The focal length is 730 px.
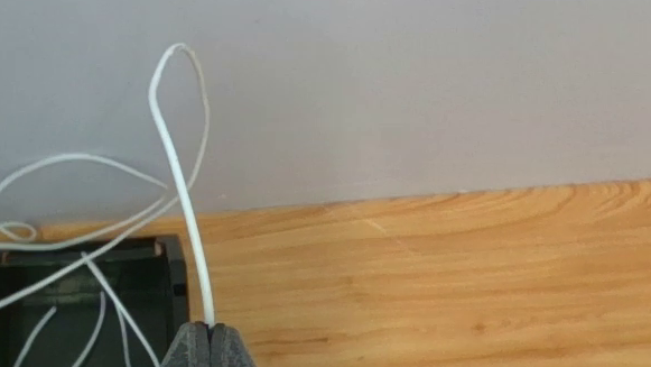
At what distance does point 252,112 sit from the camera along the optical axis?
1.271 ft

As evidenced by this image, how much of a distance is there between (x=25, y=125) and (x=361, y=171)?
0.697ft

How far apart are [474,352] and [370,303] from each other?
74 mm

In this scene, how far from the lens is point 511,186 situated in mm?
539

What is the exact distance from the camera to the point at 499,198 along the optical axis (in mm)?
539

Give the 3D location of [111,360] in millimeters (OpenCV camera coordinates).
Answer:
(-132, 109, 428)

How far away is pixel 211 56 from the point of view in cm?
33.8

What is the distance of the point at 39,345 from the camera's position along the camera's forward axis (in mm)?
423

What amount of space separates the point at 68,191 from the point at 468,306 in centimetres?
27.1

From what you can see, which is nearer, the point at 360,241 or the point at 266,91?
the point at 266,91

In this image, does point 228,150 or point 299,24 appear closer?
point 299,24

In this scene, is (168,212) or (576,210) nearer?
(168,212)

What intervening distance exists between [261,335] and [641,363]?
0.252 metres

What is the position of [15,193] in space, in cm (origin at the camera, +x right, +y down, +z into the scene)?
(-18.6, 0.5, 41.7)

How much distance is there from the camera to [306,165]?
453 millimetres

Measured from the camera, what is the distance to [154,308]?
44.3cm

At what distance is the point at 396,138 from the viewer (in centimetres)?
44.3
